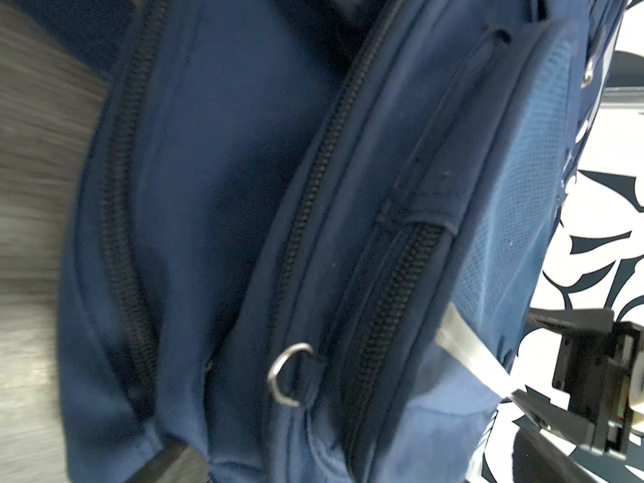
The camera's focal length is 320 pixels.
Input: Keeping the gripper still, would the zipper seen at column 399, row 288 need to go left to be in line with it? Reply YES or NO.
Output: YES.
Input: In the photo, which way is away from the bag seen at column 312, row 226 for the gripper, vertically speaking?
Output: down
